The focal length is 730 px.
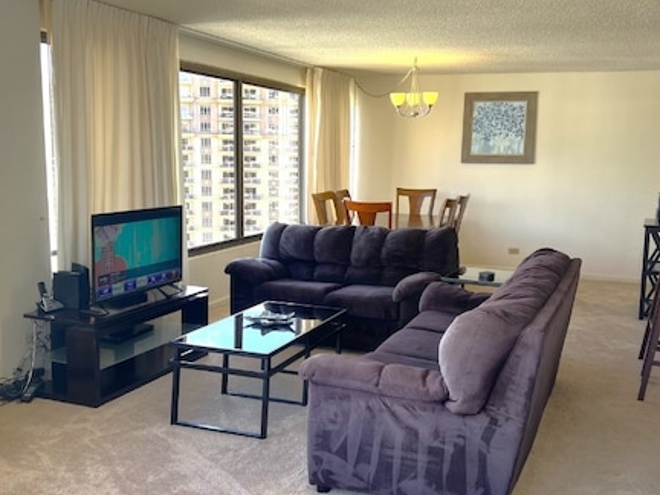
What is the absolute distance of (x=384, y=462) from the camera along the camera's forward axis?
113 inches

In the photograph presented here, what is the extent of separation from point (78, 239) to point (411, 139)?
5.29 metres

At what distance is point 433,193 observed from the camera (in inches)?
328

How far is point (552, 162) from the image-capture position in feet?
27.6

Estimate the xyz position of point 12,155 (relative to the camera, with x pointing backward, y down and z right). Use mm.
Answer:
(-4137, -529, -1816)

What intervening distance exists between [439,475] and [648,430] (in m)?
1.57

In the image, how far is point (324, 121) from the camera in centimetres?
798

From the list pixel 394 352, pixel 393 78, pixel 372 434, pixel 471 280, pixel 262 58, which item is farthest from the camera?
pixel 393 78

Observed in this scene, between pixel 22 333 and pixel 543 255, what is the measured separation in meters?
3.04

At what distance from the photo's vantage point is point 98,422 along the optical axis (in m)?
3.69

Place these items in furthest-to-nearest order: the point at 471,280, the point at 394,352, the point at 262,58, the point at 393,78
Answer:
the point at 393,78, the point at 262,58, the point at 471,280, the point at 394,352

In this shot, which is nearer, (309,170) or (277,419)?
(277,419)

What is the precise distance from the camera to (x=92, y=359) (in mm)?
3905

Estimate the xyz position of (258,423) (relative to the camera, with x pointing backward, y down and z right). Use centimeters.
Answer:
(-373, 91, -37)

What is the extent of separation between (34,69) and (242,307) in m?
2.20

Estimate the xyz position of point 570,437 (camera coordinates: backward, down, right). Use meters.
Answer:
(-3.64, 0.95, 1.21)

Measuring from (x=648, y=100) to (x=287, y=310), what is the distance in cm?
550

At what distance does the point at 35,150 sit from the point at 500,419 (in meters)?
3.10

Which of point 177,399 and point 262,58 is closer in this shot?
point 177,399

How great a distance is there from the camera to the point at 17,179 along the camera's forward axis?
418 cm

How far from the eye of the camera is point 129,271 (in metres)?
4.41

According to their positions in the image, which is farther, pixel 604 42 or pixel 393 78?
pixel 393 78

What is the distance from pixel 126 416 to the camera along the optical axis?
3.78m
